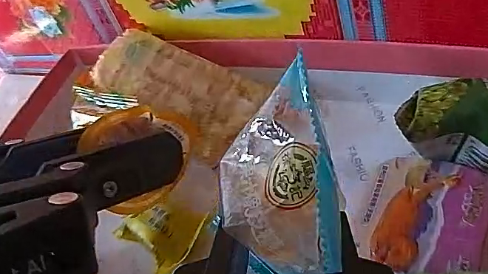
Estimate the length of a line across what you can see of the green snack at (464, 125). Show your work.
Physical size ≈ 3.2 cm
Endpoints: (464, 78), (465, 165)
Size in the image = √((465 - 464)² + (165 - 78)²) = 87 px
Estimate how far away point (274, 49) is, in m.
0.214
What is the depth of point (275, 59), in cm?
21.7
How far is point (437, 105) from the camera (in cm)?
15.4
